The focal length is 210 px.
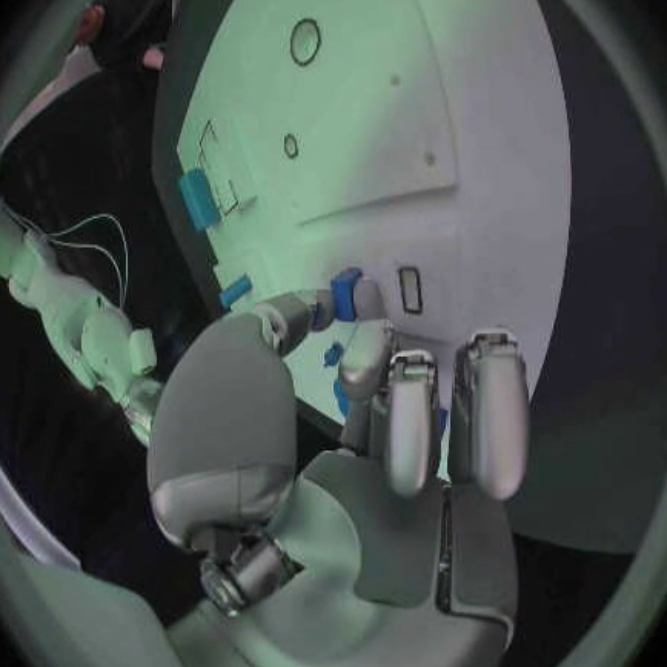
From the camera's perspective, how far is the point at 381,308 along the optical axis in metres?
0.126

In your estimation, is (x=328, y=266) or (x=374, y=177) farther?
(x=328, y=266)

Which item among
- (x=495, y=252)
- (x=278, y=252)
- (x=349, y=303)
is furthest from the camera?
(x=278, y=252)

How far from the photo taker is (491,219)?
74 mm

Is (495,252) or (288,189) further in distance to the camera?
(288,189)

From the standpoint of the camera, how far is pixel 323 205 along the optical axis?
11.9 centimetres

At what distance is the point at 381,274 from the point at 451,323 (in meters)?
0.046

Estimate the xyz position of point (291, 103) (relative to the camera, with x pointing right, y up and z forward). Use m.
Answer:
(-0.025, 0.110, 0.095)

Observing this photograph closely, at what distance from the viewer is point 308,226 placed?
142 mm

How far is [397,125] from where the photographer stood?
73mm

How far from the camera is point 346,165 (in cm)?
9.7

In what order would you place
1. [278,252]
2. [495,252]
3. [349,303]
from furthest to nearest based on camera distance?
[278,252], [349,303], [495,252]

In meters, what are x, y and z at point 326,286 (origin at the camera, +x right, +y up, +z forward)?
(-0.005, 0.028, 0.153)

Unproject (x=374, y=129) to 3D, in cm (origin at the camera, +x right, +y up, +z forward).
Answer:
(1.9, 7.7, 8.0)

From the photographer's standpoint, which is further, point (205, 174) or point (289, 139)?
point (205, 174)

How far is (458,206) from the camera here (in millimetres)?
81

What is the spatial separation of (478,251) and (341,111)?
88mm

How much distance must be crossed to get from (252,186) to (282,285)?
7.7cm

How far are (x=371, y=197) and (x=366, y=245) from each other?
0.96 inches

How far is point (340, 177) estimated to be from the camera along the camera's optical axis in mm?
103

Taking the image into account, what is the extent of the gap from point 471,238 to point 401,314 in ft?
0.174

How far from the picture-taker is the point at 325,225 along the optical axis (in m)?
0.132

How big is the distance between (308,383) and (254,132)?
238 millimetres
